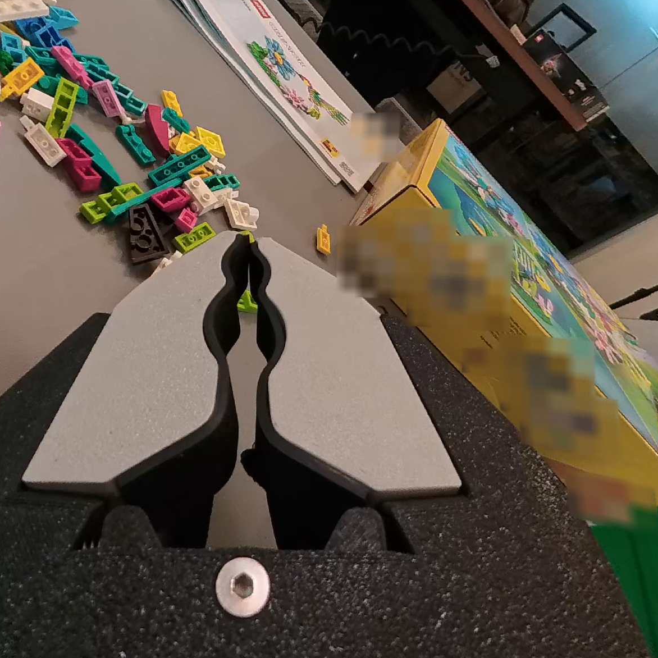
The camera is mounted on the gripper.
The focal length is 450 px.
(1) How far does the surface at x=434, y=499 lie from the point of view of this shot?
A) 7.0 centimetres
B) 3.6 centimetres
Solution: A
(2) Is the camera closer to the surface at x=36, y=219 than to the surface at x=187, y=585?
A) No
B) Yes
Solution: A
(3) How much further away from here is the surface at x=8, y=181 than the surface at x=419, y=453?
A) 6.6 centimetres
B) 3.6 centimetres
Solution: A
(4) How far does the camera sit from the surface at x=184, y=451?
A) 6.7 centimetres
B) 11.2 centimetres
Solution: A
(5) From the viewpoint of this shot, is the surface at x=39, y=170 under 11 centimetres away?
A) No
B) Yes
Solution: A
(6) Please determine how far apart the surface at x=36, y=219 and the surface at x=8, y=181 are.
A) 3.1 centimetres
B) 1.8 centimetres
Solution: B
